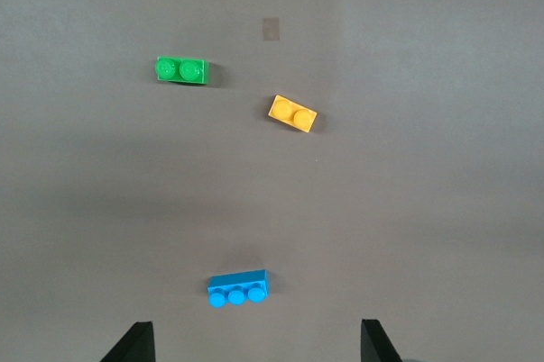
wrist view, how much up or down to line the jaws with the yellow block near column 285, row 110? [millimetres] 150 up
How far does the arm still need to advance before the fingertips are even with the blue brick near column 234, row 287? [millimetres] Just the number. 386
How much distance separates the camera from the yellow block near column 285, row 110? [millimetres] Just the number. 480
lateral delta fingertips to the yellow block near column 285, row 110
[millimetres] 15 to the right
What side-to-side motion aligns the claw with the blue brick near column 234, row 287? [millimetres] 66 to the left
